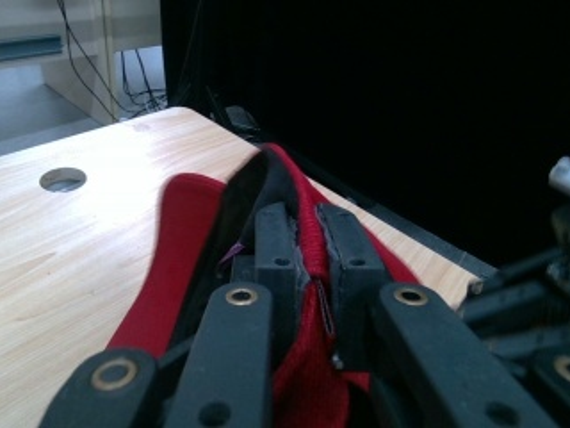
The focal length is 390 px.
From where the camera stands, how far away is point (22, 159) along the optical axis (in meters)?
0.445

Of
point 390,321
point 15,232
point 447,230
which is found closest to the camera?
point 390,321

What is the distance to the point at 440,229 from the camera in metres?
1.011

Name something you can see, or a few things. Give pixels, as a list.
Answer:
- dark inner band [244, 191]

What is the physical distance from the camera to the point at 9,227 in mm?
364

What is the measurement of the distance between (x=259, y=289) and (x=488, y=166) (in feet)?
3.056

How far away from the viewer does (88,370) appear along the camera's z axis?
0.056 meters

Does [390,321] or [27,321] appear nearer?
[390,321]

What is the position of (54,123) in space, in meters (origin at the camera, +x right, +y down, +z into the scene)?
(-0.963, -0.376, 1.552)

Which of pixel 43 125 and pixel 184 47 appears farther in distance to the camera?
pixel 43 125

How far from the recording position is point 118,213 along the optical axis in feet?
1.338

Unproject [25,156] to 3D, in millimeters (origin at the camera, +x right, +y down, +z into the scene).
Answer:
(-317, -71, 452)

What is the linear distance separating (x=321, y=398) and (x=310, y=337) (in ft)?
0.052

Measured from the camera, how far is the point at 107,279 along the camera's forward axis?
34.2 centimetres

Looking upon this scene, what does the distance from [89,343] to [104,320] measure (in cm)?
2.2

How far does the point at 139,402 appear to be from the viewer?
0.168 feet

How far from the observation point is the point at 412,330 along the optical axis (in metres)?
0.063
